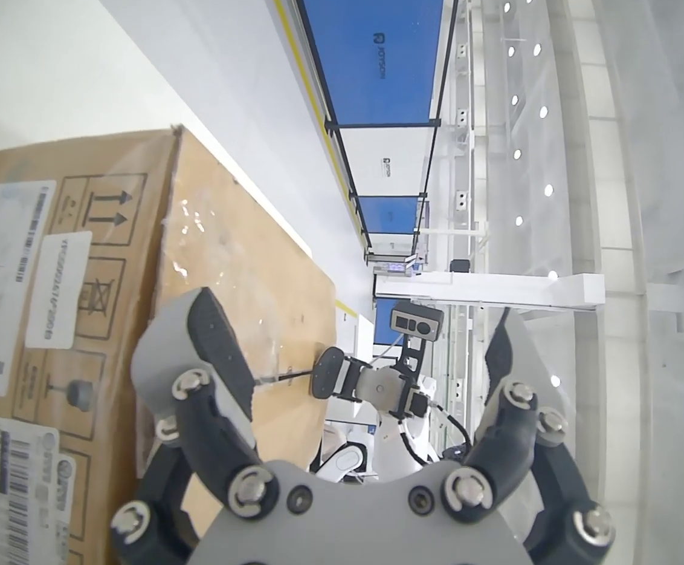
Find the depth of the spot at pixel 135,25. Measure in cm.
97.9 centimeters

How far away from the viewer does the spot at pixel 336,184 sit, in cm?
362.4 centimeters

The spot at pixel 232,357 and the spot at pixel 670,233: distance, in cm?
565.8 centimeters

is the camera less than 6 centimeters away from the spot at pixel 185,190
No

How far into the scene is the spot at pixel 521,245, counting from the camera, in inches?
229.3 inches

